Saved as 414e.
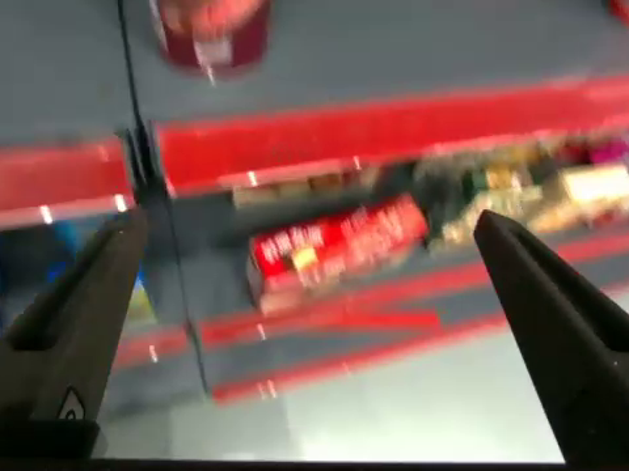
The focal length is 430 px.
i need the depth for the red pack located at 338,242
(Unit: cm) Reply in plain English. Looking through the camera, the red pack located at 338,242 is about 52.5 cm away.
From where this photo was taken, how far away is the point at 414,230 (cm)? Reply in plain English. The point at 414,230 lies at roughly 55.3 cm from the camera.
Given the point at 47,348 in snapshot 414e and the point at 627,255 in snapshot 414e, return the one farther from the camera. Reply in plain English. Of the point at 47,348 in snapshot 414e and the point at 627,255 in snapshot 414e, the more distant from the viewpoint is the point at 627,255 in snapshot 414e.
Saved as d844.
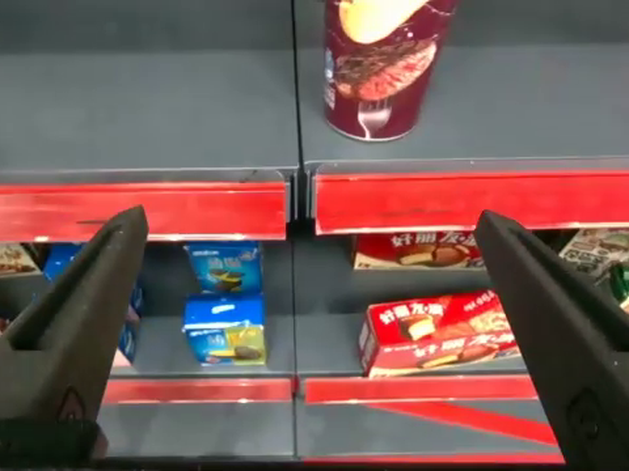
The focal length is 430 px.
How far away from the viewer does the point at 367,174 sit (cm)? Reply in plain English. The point at 367,174 lies at roughly 27.1 cm from the camera.
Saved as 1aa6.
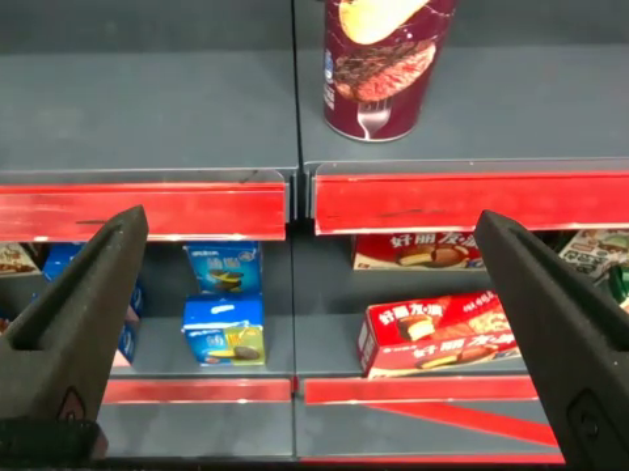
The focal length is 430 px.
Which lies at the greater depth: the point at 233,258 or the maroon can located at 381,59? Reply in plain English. As for the point at 233,258 and the maroon can located at 381,59, the farther away is the point at 233,258.
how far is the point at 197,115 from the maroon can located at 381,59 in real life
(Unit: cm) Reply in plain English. Taking depth into account, the maroon can located at 381,59 and the point at 197,115 are 13.7 cm apart.
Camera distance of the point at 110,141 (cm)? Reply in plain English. The camera sees the point at 110,141 at a depth of 29.0 cm.
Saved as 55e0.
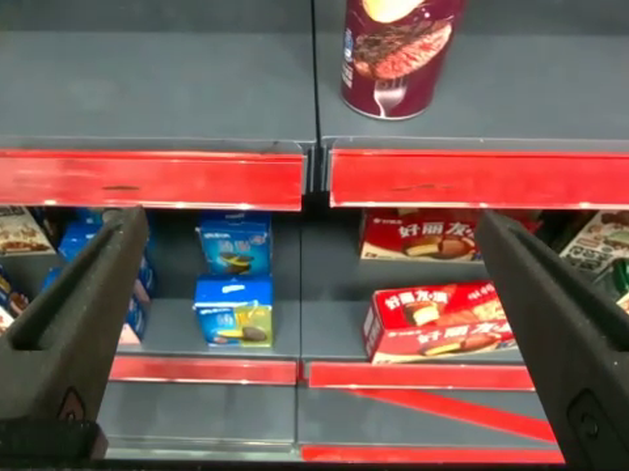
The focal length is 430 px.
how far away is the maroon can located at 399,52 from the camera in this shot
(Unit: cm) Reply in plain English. By my estimate, the maroon can located at 399,52 is 26.3 cm from the camera.
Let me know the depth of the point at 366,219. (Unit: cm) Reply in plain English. The point at 366,219 has a depth from the camera of 62.0 cm.
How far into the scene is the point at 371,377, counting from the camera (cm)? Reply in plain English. The camera sees the point at 371,377 at a depth of 58.9 cm.
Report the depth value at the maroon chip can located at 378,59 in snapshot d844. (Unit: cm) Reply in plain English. From the lens, the maroon chip can located at 378,59 in snapshot d844 is about 24.2 cm away.
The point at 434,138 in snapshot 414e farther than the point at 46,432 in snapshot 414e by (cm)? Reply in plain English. The depth gap between the point at 46,432 in snapshot 414e and the farther point at 434,138 in snapshot 414e is 22.6 cm.
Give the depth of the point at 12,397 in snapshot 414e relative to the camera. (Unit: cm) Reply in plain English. The estimated depth of the point at 12,397 in snapshot 414e from the camera is 6.4 cm.
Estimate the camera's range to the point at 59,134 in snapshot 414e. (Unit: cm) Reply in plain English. Measured from the camera, the point at 59,134 in snapshot 414e is 21.2 cm away.
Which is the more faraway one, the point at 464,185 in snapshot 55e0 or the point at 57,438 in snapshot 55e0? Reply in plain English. Of the two, the point at 464,185 in snapshot 55e0 and the point at 57,438 in snapshot 55e0, the farther is the point at 464,185 in snapshot 55e0.
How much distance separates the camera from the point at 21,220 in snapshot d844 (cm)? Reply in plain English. In camera coordinates, the point at 21,220 in snapshot d844 has a depth of 26.4 cm.
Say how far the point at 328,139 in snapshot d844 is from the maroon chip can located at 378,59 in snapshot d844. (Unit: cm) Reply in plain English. The 3D distance between the point at 328,139 in snapshot d844 and the maroon chip can located at 378,59 in snapshot d844 comes to 6.2 cm.
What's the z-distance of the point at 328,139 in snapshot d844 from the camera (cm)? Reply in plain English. Measured from the camera, the point at 328,139 in snapshot d844 is 28.7 cm away.
